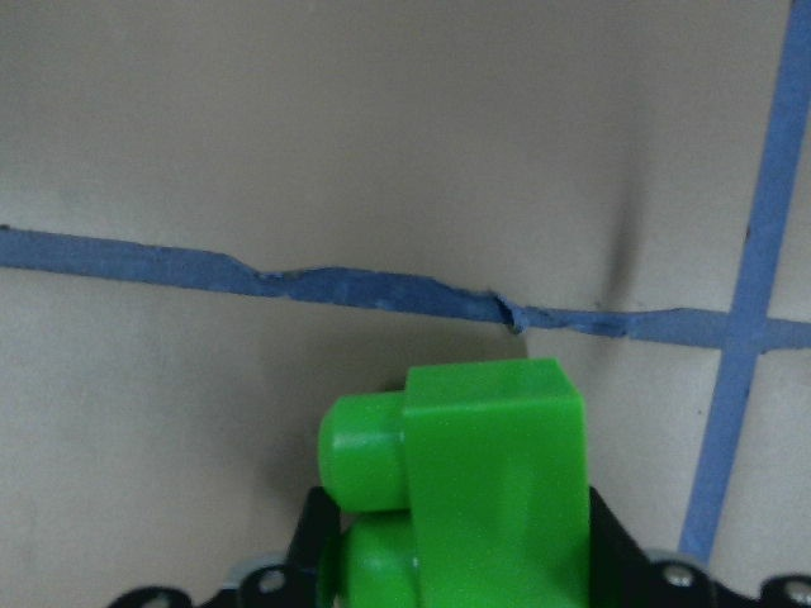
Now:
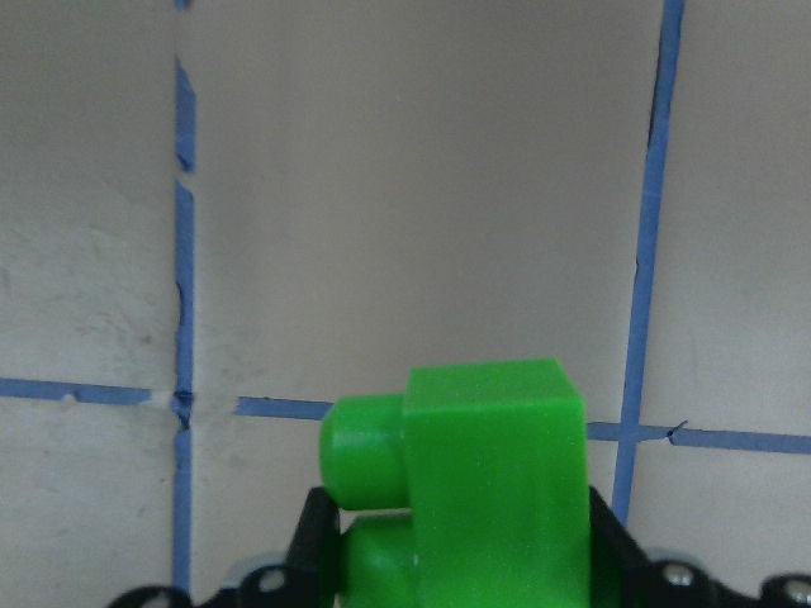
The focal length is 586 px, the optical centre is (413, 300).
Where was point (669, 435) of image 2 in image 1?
out of view
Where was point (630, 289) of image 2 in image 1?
[778, 26]
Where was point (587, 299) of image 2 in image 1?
[686, 44]
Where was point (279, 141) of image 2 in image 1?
out of view
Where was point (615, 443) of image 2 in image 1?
[716, 352]
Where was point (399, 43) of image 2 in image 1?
out of view
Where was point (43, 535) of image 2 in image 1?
out of view
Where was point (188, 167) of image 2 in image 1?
out of view
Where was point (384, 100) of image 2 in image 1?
out of view
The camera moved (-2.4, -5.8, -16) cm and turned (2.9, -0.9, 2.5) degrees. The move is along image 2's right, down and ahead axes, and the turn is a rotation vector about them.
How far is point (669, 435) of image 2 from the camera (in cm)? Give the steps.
Same point in image 1: out of view, so can't triangulate
Estimated depth ≈ 31.5 cm
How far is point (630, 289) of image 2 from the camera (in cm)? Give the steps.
Same point in image 1: (778, 26)
Lens distortion: small
With the camera's turn undone = (778, 26) rotated by (-2.9, 0.9, -2.5) degrees = (771, 43)
Shift in y = 43 - 289 = -246 px
Pixels from centre = 43 - 300 = -257 px
Depth = (focal length × move down - pixels from centre × move ahead) / shift = (586 × (-5.8) - (-257) × (-16)) / (-246) = (-3398.8 - 4112) / (-246) = -7510.8 / (-246) = 30.5 cm
